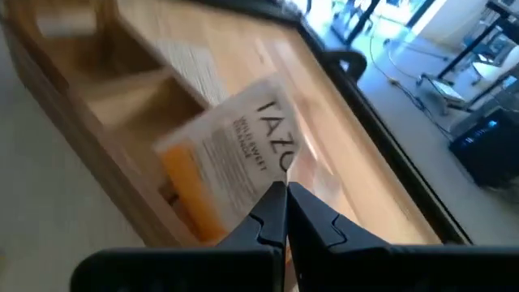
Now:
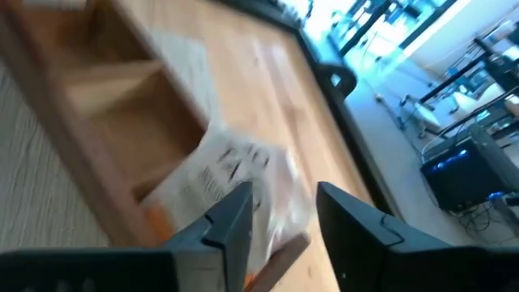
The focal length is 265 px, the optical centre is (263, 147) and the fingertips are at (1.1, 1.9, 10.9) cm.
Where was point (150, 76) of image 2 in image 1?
[163, 83]
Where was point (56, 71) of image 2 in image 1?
[77, 90]
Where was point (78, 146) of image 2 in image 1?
[105, 154]
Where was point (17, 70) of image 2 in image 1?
[44, 97]
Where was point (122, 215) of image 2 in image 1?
[156, 214]
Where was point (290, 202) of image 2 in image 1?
[313, 180]
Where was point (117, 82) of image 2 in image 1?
[133, 92]
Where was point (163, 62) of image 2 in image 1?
[172, 68]
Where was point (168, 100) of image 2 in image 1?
[183, 103]
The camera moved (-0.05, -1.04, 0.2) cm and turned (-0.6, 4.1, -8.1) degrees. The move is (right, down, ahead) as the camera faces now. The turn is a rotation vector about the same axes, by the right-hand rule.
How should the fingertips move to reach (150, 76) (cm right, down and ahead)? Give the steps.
In image 1: (163, 83)
Lens distortion: small
Without the rotation = (163, 83) rotated by (0.6, -4.1, 8.1) degrees = (151, 63)
Parallax in y = 63 - 76 = -13 px
Pixels from centre = 63 - 147 = -84 px
Depth = (focal length * move down - pixels from centre * move ahead) / parallax = (265 * (-1.04) - (-84) * 0.2) / (-13) = (-275.6 - (-16.8)) / (-13) = -258.8 / (-13) = 19.9 cm
Right of the camera = (x - centre x) * depth / focal length = (150 - 263) * 19.9 / 265 = -8.5 cm
Down from the camera = (y - centre y) * depth / focal length = (76 - 147) * 19.9 / 265 = -5.3 cm
Offset = (right, down, depth) - fingertips = (-8.5, -5.3, 19.9) - (1.1, 1.9, 10.9) = (-9.6, -7.2, 9.0) cm
If I closed now, would that point be between the fingertips? no
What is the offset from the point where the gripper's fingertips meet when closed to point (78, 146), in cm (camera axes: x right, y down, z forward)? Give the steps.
In image 1: (105, 154)
Lens distortion: small
Without the rotation = (105, 154) rotated by (0.6, -4.1, 8.1) degrees = (79, 127)
Parallax in y = 127 - 146 = -19 px
Pixels from centre = 127 - 147 = -20 px
Depth = (focal length * move down - pixels from centre * move ahead) / parallax = (265 * (-1.04) - (-20) * 0.2) / (-19) = (-275.6 - (-4)) / (-19) = -271.6 / (-19) = 14.3 cm
Right of the camera ~ -10.2 cm
Down from the camera ~ -0.1 cm
Offset = (right, down, depth) - fingertips = (-10.2, -0.1, 14.3) - (1.1, 1.9, 10.9) = (-11.3, -2.0, 3.4) cm
If I closed now, would that point be between the fingertips? no
